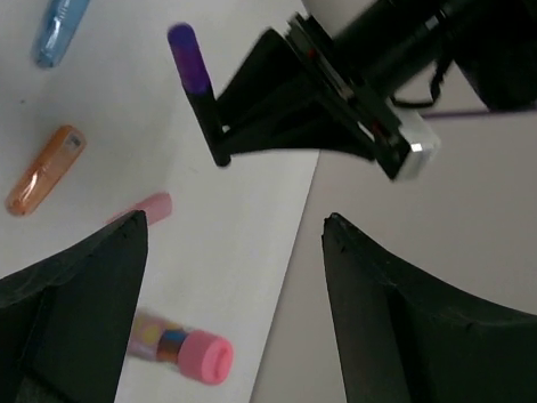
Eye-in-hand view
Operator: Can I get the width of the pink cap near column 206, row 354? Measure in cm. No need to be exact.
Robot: 5 centimetres.
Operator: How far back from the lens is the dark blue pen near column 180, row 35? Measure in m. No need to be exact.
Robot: 0.24 metres.
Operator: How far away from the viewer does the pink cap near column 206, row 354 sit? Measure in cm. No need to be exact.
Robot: 39 centimetres.
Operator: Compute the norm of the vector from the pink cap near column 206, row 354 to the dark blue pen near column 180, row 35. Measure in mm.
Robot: 275 millimetres.
